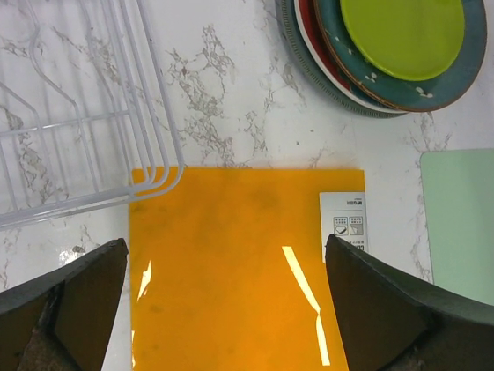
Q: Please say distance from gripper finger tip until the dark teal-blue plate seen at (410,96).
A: 0.302 m
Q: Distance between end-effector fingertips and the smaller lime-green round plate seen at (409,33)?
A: 0.342 m
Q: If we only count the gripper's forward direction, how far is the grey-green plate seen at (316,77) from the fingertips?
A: 0.237 m
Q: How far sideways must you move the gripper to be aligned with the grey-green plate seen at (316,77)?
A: right by 0.090 m
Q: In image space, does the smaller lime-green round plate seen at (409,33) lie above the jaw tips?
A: yes
